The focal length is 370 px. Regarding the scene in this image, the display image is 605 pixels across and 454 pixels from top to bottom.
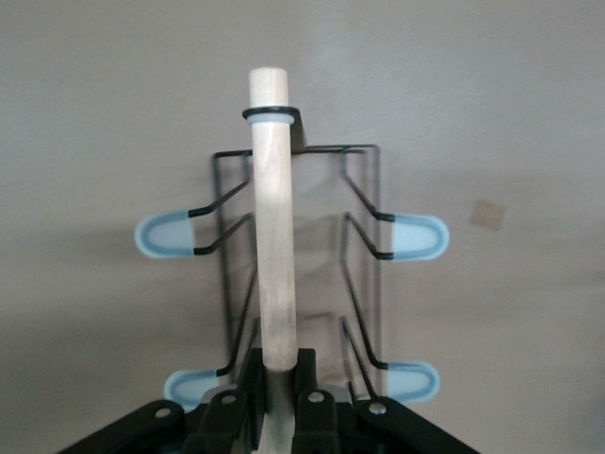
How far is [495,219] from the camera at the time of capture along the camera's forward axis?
329mm

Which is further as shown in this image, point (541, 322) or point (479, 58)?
point (541, 322)

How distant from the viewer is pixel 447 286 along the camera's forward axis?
33.5 cm

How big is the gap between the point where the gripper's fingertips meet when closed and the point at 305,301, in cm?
16.1

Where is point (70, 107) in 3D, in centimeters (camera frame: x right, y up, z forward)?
(-18.4, 9.7, 28.4)

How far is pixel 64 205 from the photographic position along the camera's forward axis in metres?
0.295

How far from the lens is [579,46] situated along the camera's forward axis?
0.310m

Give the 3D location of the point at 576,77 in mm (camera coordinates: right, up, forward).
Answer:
(234, 133, 314)

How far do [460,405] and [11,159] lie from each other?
45.1cm

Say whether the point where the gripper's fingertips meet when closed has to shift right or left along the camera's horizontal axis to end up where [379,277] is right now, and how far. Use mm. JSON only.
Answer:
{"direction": "right", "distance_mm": 77}

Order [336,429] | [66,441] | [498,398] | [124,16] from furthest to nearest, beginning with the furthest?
[498,398] → [66,441] → [124,16] → [336,429]

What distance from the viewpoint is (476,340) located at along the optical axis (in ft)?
1.136

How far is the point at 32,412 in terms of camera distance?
319mm

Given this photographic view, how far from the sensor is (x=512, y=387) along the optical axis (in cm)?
35.8

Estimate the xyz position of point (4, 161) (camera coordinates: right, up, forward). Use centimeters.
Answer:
(-23.7, 5.5, 28.5)

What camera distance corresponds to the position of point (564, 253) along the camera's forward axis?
33.9 centimetres

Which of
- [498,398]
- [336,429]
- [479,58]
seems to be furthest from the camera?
[498,398]

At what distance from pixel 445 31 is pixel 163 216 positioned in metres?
0.277

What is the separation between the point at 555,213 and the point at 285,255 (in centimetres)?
30.9

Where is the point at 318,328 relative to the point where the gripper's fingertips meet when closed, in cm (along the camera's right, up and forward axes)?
(2.2, -2.6, 16.6)

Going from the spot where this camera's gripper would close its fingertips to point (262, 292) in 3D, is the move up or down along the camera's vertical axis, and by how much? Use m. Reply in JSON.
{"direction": "up", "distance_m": 0.039}

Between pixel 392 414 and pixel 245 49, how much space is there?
278 mm

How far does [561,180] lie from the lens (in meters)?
0.328

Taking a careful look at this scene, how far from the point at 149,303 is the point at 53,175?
12.8cm

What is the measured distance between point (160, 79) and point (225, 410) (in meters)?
0.262

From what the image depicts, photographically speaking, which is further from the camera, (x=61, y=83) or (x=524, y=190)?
(x=524, y=190)

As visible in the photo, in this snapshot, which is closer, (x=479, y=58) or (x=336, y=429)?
(x=336, y=429)
